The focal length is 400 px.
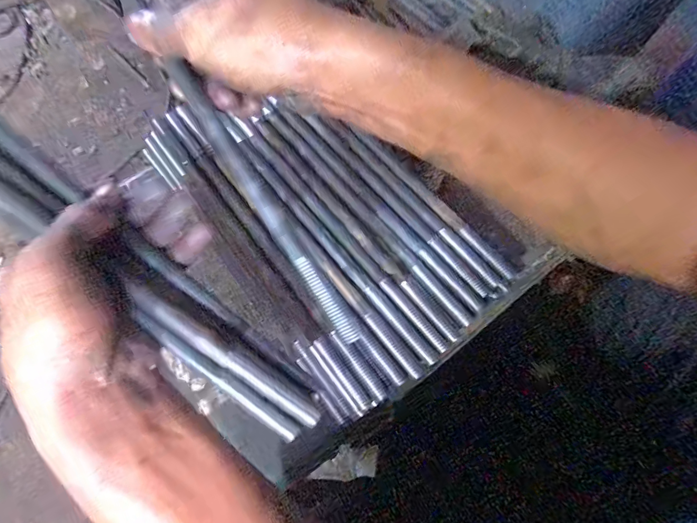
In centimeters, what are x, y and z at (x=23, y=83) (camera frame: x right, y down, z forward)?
(-73.6, -40.5, 91.9)

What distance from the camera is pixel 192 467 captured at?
20.2cm

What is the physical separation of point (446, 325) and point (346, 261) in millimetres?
88

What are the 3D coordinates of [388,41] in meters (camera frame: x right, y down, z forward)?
(0.019, -0.104, 0.191)

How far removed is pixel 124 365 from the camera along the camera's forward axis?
0.650 ft

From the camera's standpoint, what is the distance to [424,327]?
29.6cm

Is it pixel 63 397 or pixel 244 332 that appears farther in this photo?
pixel 244 332

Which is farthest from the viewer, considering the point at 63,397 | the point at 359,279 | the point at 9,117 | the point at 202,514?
the point at 9,117

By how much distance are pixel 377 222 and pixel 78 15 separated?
0.98m

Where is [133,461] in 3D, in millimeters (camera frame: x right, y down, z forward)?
(-100, 93, 188)

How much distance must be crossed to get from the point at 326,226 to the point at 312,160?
64 mm

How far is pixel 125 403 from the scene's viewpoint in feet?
0.63

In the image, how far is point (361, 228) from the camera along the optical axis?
322 mm

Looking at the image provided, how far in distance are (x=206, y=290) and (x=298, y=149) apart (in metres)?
0.16

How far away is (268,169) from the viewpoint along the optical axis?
34.2cm

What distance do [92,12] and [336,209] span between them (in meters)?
0.95

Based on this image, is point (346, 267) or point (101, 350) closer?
point (101, 350)

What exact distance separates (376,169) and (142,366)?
228 millimetres

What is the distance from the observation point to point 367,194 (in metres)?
0.33

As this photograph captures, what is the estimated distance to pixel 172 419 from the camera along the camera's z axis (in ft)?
0.68

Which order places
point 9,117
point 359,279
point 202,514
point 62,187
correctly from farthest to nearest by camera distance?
point 9,117 > point 359,279 > point 62,187 > point 202,514

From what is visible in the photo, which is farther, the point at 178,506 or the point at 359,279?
the point at 359,279

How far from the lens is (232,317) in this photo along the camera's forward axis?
0.793 ft
